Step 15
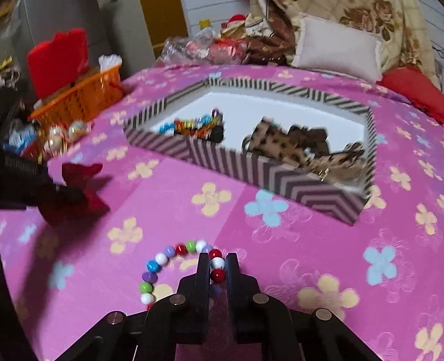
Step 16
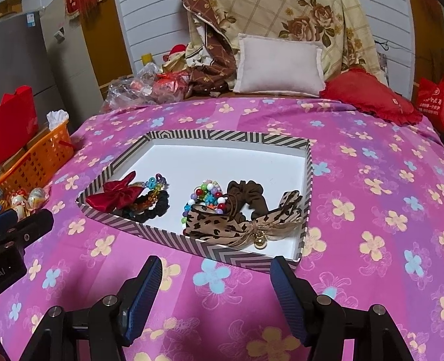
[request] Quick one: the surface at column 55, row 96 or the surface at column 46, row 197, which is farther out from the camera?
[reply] the surface at column 55, row 96
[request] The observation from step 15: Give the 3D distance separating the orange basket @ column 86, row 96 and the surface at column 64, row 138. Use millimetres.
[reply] 162 mm
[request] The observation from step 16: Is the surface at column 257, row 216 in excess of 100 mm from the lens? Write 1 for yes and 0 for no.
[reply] 1
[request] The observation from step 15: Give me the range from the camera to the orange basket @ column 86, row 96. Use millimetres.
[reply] 448 mm
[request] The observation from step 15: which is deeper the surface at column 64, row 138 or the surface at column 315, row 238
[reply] the surface at column 64, row 138
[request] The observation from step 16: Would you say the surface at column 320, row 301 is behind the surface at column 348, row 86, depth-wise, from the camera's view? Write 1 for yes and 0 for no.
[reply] 0
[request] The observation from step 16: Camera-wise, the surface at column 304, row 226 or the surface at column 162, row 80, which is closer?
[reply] the surface at column 304, row 226
